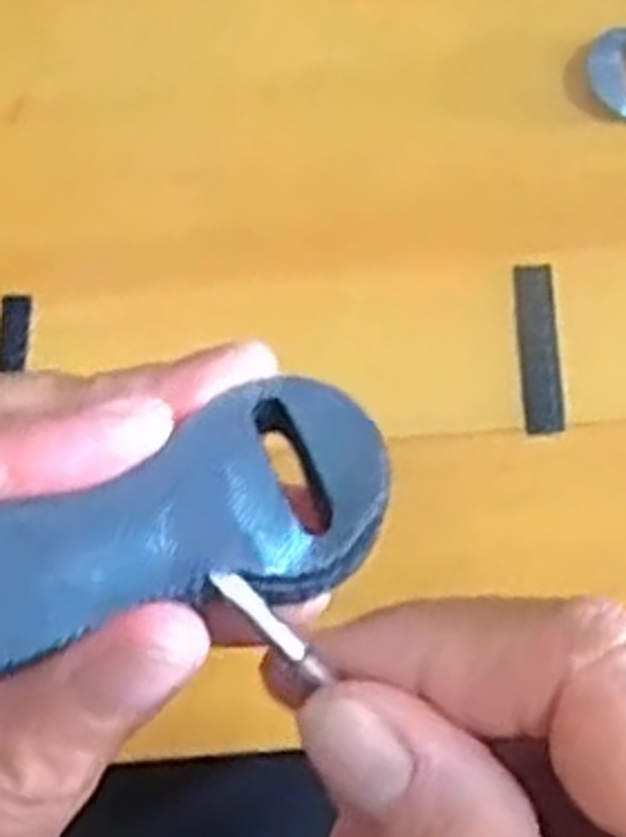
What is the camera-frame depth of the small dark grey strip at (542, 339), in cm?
34.4
